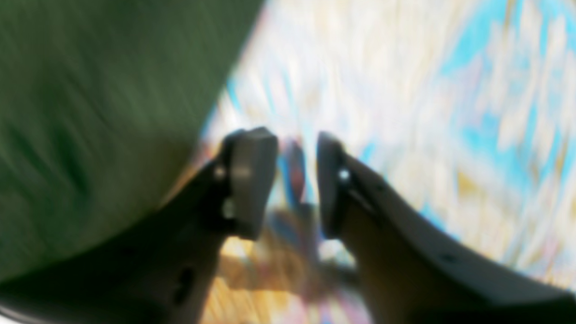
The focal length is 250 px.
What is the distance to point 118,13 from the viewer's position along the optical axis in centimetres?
13.4

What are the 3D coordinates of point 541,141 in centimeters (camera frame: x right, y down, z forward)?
(12.8, -1.0, 12.7)

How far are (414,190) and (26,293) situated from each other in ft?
0.472

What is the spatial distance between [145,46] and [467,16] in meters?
0.167

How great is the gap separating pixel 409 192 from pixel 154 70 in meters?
0.151

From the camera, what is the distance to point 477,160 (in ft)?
0.428

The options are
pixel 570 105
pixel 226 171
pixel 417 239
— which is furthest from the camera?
pixel 570 105

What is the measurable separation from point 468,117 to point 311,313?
0.438 ft

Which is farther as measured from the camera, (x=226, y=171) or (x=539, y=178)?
(x=539, y=178)

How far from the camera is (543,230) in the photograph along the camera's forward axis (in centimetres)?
13.1

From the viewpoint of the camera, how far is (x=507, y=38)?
0.124m

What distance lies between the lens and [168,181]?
128 millimetres

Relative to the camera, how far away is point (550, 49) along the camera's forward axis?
123 mm

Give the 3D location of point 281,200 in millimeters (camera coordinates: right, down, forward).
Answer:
(-4, 21, 138)

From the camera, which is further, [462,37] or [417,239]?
[462,37]

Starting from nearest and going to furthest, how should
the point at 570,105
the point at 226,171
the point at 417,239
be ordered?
the point at 417,239 → the point at 226,171 → the point at 570,105

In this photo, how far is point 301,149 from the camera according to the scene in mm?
135

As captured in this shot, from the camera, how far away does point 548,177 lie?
12.9 cm

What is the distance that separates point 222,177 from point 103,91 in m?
0.106

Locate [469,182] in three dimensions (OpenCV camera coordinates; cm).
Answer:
(9.4, 1.1, 13.2)

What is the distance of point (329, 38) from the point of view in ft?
0.424

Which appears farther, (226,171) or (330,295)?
(330,295)

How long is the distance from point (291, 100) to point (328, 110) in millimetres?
20
